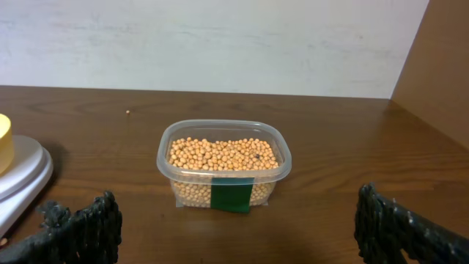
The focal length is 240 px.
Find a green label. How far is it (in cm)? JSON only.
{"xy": [230, 195], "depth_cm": 26.9}
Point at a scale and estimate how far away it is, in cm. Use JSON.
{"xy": [25, 177], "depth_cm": 27.3}
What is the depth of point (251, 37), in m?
0.555
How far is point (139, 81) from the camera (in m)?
0.580
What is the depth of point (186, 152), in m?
0.300
